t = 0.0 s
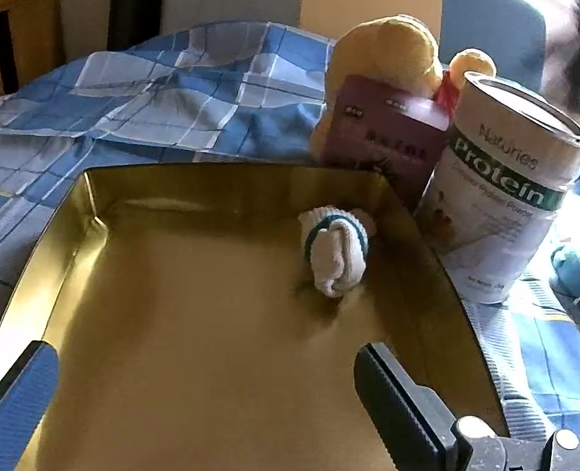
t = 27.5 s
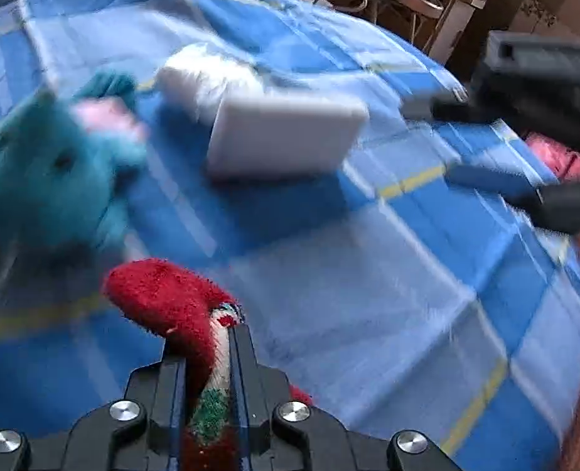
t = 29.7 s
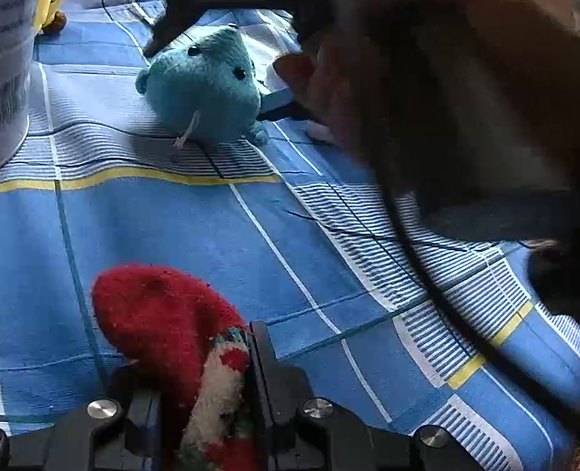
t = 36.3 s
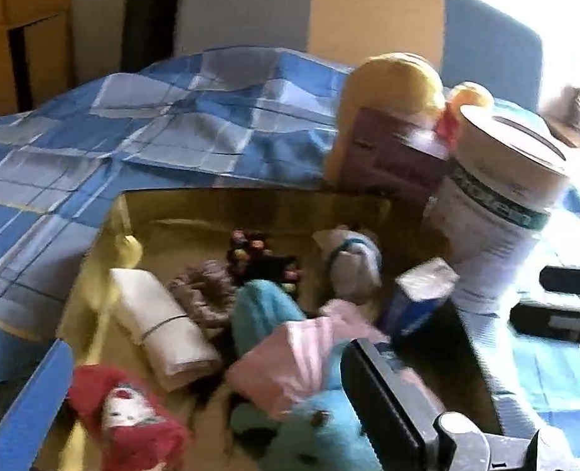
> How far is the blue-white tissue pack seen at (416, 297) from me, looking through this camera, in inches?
9.8
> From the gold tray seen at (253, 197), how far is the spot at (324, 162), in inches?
6.1
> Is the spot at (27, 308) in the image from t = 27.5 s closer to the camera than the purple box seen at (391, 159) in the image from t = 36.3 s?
yes
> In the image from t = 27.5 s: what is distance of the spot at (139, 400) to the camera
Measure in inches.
3.0
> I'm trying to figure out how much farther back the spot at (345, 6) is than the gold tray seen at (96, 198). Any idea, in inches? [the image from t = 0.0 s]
21.7
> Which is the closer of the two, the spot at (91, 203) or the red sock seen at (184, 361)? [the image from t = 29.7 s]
red sock seen at (184, 361)
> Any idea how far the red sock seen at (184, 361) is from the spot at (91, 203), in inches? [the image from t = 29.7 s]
4.0
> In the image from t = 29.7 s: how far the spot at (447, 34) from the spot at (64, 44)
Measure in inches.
12.6
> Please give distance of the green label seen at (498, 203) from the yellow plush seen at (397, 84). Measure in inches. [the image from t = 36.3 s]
5.9
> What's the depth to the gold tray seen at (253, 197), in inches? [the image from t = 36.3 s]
14.9
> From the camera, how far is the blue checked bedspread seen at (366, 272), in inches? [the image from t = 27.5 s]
9.1
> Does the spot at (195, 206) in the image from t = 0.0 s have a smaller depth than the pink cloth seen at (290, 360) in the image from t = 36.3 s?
no
